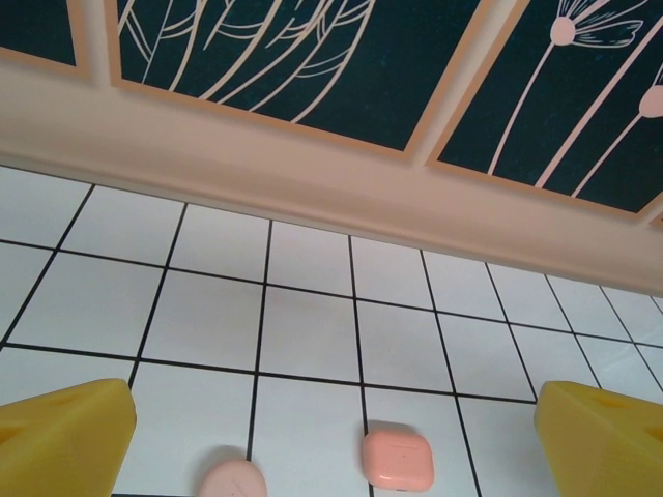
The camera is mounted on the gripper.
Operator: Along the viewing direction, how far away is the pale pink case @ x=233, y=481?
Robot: I'd estimate 28.4 cm.
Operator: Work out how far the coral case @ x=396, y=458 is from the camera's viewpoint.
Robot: Depth: 32.9 cm.
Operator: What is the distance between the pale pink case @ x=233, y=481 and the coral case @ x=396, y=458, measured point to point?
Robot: Just about 12.9 cm.
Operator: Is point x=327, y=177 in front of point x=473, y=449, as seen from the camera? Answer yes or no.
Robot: No.
